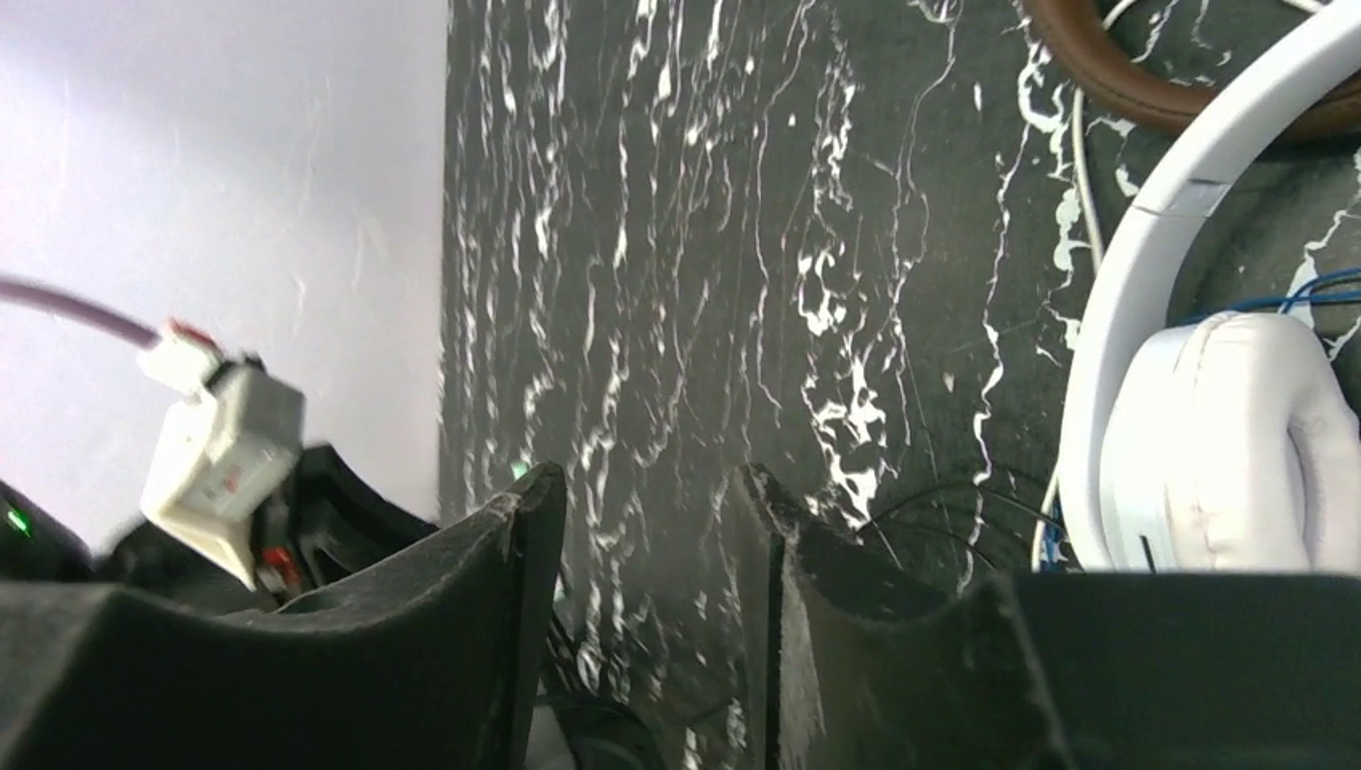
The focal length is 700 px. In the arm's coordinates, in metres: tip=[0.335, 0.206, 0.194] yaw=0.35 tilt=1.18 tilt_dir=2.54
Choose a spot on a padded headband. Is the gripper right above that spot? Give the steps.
Padded headband: at (1312, 60)
Where the gripper would land: (1055, 433)
Error right in the image ≈ 0.084 m
Error up in the image ≈ 0.088 m
Image right, in the arm's axes = (cos(yaw), sin(yaw)) = (cos(0.35), sin(0.35)) = (0.939, 0.343)
Image up, in the arm's axes = (-sin(yaw), cos(yaw)) = (-0.343, 0.939)
Move = error right × image right + error up × image up = 0.084 × (0.939, 0.343) + 0.088 × (-0.343, 0.939) = (0.049, 0.111) m
Target = tip + move = (0.335, 0.206) + (0.049, 0.111) = (0.384, 0.317) m
Distance to move = √(0.049² + 0.111²) = 0.121 m
Lined up (within 0.02 m)? 0.121 ≥ 0.02, so no
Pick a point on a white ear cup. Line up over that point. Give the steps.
White ear cup: at (1254, 457)
Where the gripper would land: (1055, 433)
Error right in the image ≈ 0.077 m
Error up in the image ≈ 0.003 m
Image right, in the arm's axes = (cos(yaw), sin(yaw)) = (cos(0.35), sin(0.35)) = (0.939, 0.343)
Image up, in the arm's axes = (-sin(yaw), cos(yaw)) = (-0.343, 0.939)
Move = error right × image right + error up × image up = 0.077 × (0.939, 0.343) + 0.003 × (-0.343, 0.939) = (0.071, 0.029) m
Target = tip + move = (0.335, 0.206) + (0.071, 0.029) = (0.406, 0.235) m
Distance to move = √(0.071² + 0.029²) = 0.077 m
Lined up already (within 0.02 m)? 0.077 ≥ 0.02, so no
